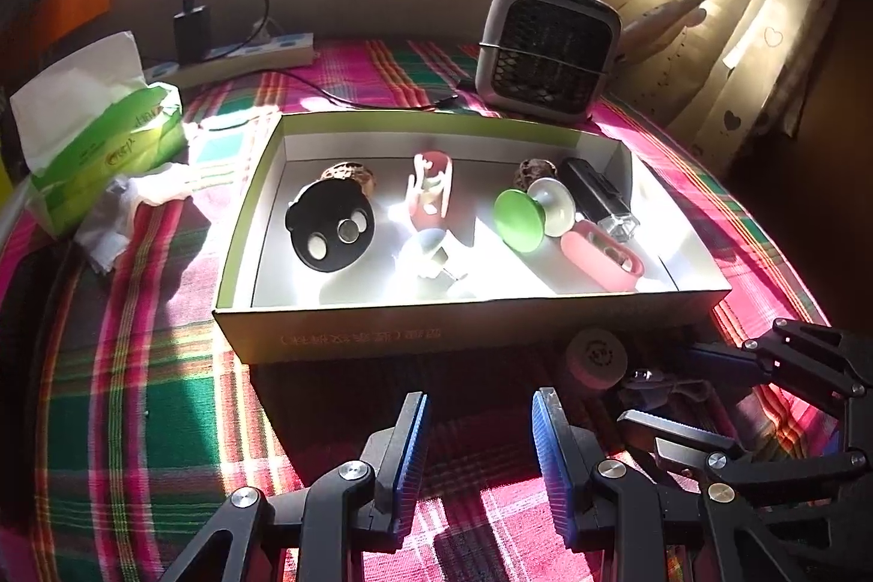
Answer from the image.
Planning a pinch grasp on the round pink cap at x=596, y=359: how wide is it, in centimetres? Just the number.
2.7
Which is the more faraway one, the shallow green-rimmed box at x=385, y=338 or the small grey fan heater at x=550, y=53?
small grey fan heater
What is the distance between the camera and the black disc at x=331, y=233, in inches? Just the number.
5.9
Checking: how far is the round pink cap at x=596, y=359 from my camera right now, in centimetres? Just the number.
14.7
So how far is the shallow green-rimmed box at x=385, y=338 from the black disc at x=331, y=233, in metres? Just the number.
0.056
